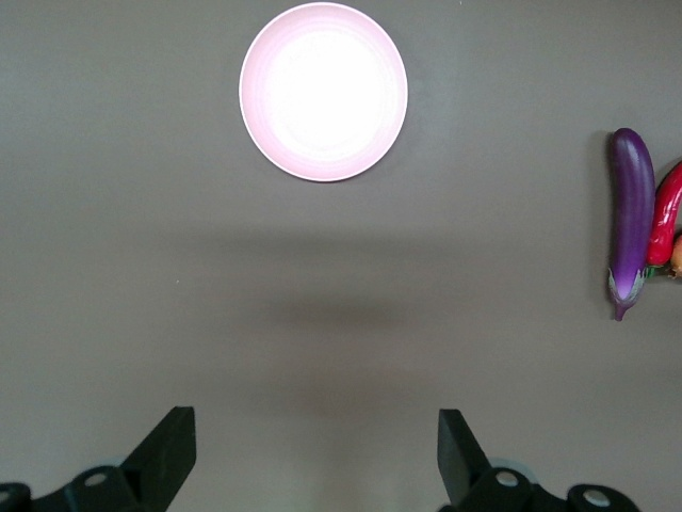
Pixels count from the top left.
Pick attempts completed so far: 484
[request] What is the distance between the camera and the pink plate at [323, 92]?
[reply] Around 49.4 cm
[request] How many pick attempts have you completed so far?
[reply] 484 pick attempts
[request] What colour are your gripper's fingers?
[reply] My gripper's fingers are black.
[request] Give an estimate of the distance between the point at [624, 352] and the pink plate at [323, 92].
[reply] Around 53.9 cm
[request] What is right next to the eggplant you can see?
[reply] A red chili pepper is right next to the eggplant.
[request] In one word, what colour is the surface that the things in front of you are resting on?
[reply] Grey
